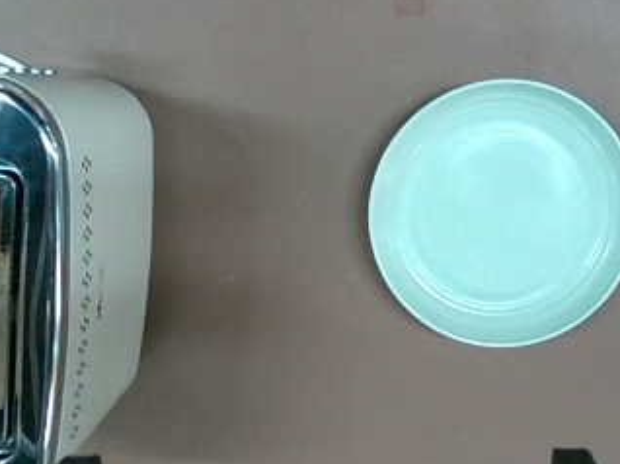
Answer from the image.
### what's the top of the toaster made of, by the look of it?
It looks like shiny, polished metal.

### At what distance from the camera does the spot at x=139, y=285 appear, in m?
0.556 m.

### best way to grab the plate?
Pinch it by the rim.

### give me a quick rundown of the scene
A toaster with a shiny metal top is partly in view on the left, and a pale mint green plate sits on the right. Both are on a plain brownish surface with a clear gap between them. Dark gripper tips show at the bottom edge.

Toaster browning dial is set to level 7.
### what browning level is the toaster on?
The toaster is set to browning level 7.

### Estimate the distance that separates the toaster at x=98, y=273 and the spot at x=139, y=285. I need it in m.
0.092 m.

